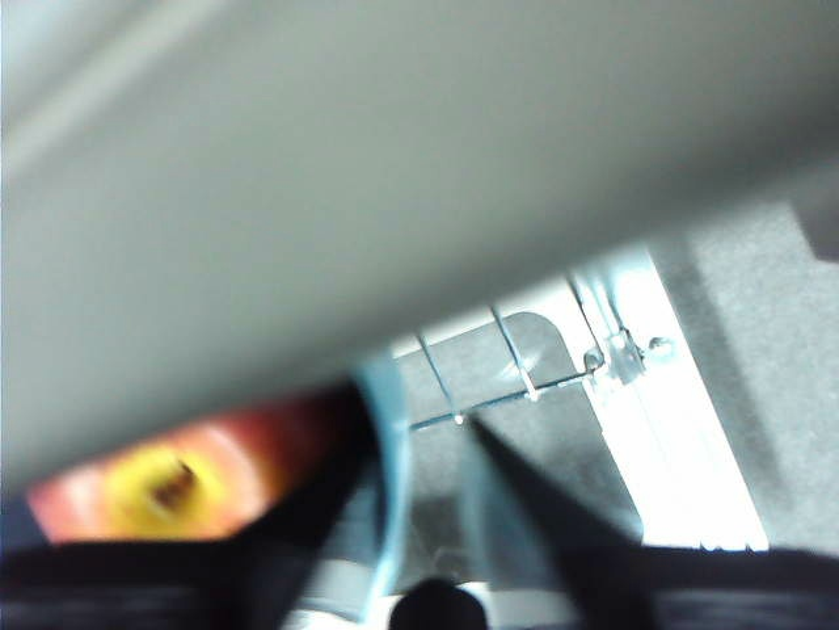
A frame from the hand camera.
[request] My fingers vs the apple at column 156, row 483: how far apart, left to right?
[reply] Left: 43mm
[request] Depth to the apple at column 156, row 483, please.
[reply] 95mm
